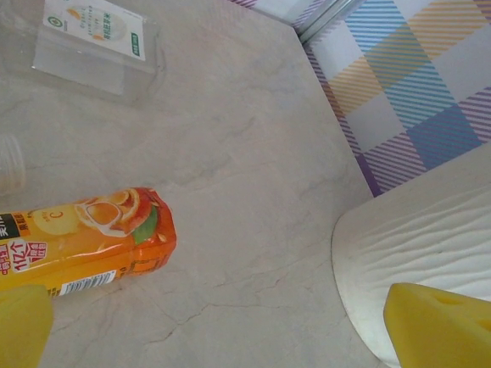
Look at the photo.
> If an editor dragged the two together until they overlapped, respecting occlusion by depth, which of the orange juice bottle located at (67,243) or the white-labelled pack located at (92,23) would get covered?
The white-labelled pack.
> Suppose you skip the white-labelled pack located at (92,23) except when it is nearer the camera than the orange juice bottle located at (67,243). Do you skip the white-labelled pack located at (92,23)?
Yes.
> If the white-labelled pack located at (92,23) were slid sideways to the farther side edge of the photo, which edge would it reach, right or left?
Right.
